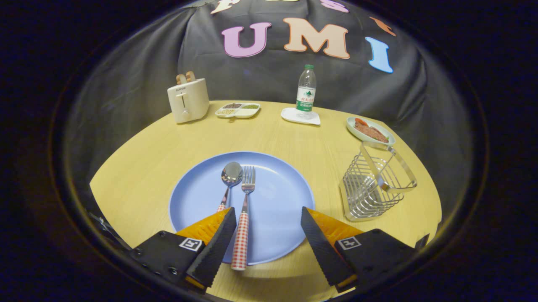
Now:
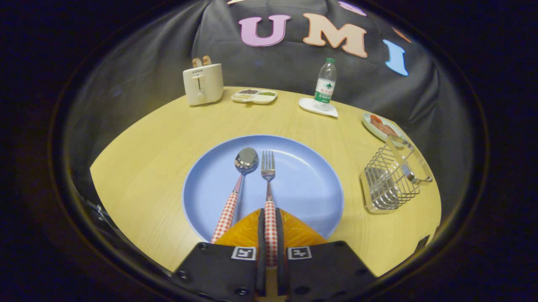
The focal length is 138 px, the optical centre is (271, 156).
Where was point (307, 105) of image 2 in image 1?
[289, 115]
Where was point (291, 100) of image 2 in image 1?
[274, 111]
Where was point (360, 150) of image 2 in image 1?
[342, 157]
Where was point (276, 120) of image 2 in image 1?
[257, 133]
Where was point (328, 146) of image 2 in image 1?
[308, 156]
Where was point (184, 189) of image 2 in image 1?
[172, 205]
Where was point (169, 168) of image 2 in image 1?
[159, 185]
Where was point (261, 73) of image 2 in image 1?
[245, 85]
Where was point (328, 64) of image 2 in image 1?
[307, 71]
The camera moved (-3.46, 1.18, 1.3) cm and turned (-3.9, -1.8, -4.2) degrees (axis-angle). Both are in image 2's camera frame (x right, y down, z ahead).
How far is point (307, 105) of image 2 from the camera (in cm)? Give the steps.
In image 1: (289, 115)
Lens distortion: too large to triangulate
Depth ≈ 46.2 cm
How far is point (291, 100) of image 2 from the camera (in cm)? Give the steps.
In image 1: (274, 111)
Lens distortion: too large to triangulate
Depth ≈ 50.5 cm
